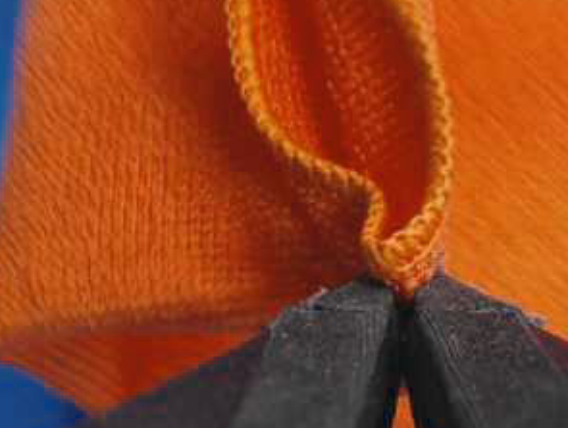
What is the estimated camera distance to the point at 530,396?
3.53 inches

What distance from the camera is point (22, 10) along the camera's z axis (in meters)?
0.257

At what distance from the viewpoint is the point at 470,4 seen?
22.2 centimetres

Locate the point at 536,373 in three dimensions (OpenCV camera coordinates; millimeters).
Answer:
(20, 13, 96)

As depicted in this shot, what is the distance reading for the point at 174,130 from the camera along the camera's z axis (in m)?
0.176

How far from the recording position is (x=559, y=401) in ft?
0.289

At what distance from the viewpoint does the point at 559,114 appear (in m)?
0.212

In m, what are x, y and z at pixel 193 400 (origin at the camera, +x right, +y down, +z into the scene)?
(-0.007, 0.014, 0.092)

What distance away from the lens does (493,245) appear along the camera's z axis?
20.1 centimetres

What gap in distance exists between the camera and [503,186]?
206mm

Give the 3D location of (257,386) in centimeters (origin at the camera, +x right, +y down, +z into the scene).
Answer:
(-0.2, 1.3, 9.5)

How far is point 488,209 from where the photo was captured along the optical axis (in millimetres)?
204
